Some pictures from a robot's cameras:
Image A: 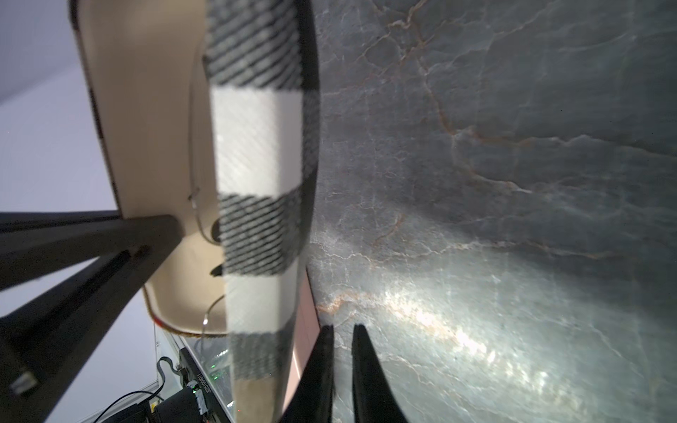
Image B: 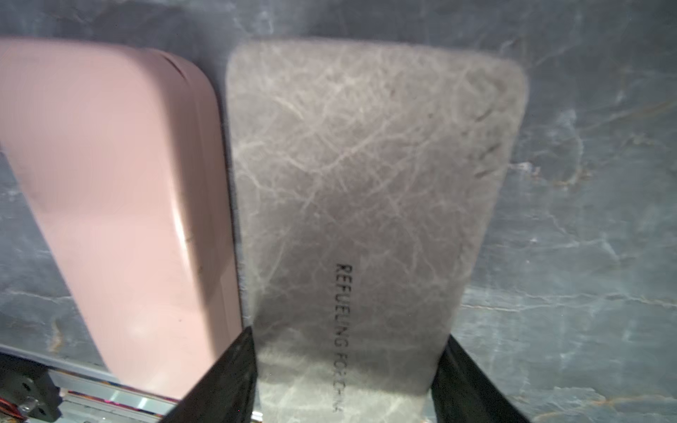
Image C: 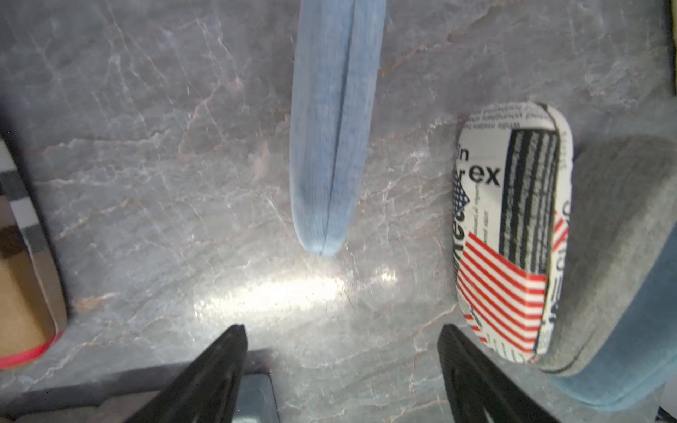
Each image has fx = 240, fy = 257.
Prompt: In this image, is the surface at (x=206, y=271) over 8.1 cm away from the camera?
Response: Yes

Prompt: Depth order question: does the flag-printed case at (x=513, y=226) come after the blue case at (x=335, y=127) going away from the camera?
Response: Yes

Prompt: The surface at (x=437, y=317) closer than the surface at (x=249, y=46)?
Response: No

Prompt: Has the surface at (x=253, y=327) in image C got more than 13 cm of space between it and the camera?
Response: Yes

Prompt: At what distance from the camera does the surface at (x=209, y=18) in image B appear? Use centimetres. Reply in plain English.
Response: 9.0 cm from the camera.

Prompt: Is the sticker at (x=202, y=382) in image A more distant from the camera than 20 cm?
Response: Yes

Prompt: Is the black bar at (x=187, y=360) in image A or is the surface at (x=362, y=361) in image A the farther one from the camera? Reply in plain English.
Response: the black bar at (x=187, y=360) in image A

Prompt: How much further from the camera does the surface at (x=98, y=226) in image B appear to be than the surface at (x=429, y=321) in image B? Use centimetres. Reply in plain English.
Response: 2.0 cm behind.

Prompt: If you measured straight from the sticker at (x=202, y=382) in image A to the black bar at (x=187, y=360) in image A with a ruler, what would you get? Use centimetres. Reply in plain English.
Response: The distance is about 6.8 cm.

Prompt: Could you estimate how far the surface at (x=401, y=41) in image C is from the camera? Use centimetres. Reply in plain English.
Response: Estimated at 15.7 cm.

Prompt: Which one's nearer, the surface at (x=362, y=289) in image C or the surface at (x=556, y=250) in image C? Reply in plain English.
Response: The surface at (x=556, y=250) in image C, I think.

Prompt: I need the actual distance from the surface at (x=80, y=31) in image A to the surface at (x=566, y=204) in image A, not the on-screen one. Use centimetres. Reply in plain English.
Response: Around 18.3 cm, point to point.

